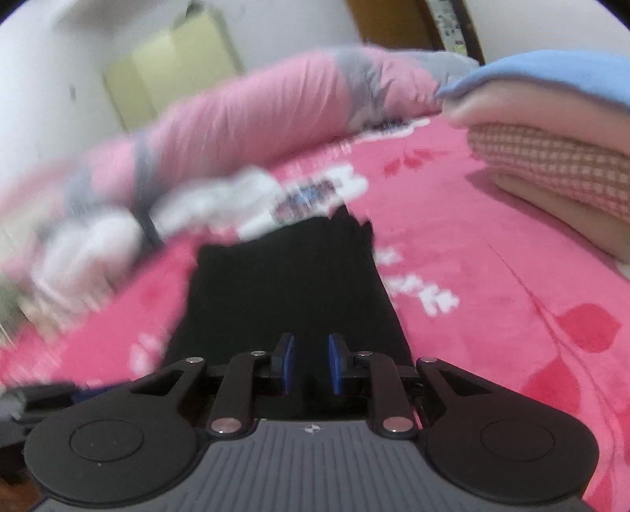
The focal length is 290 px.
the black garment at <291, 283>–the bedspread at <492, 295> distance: 7 in.
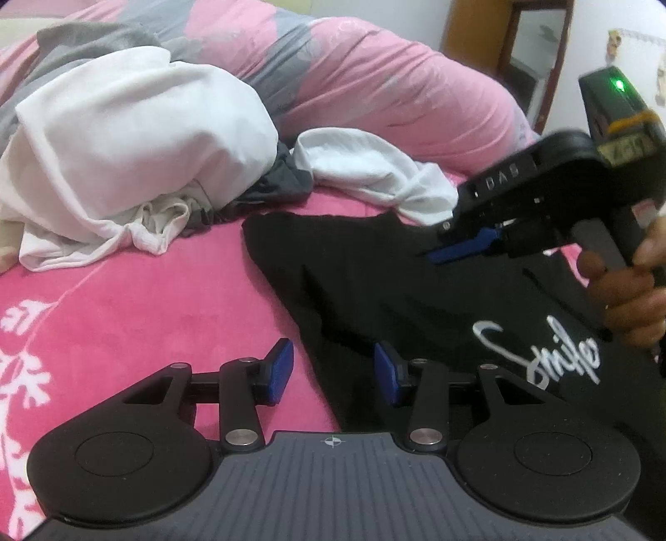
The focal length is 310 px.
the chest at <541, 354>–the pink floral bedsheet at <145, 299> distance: 13 in.
